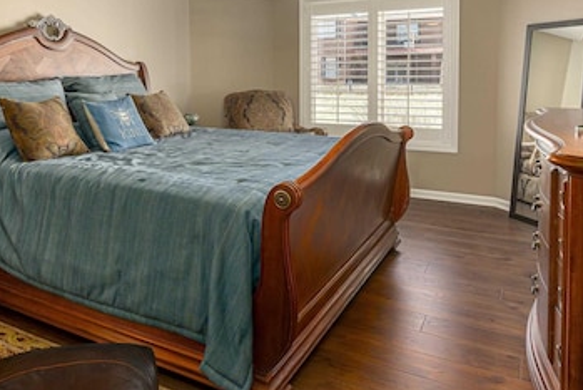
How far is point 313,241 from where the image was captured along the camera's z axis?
7.77ft

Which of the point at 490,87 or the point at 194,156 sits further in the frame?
the point at 490,87

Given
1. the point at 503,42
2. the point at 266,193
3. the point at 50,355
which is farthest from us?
the point at 503,42

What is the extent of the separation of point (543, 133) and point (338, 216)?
101 centimetres

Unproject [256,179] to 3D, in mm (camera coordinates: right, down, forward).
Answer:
(-174, -75, 2414)

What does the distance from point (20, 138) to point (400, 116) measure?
3.94 metres

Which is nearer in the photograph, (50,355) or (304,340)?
(50,355)

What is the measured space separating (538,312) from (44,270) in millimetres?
2268

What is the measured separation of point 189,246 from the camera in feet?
6.90

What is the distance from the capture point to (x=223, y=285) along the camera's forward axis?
2032mm

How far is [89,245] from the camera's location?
2326 mm

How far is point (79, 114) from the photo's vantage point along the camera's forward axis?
3237 millimetres

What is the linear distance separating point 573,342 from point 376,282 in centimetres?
183

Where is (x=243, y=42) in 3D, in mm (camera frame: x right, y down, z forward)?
(-567, -1766, 5737)

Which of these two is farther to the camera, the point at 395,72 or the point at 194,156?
the point at 395,72

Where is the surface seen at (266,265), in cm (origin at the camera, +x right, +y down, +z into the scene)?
(-11, 26, 200)

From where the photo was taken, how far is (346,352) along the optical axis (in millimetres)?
2606

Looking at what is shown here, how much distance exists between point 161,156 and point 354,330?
1.44 metres

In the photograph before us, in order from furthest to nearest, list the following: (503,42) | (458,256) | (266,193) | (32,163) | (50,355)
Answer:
(503,42) > (458,256) > (32,163) > (266,193) > (50,355)

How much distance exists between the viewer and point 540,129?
2.11 m

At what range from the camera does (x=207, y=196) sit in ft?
6.90

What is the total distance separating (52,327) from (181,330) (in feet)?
2.95

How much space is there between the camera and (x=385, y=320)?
2.94 metres
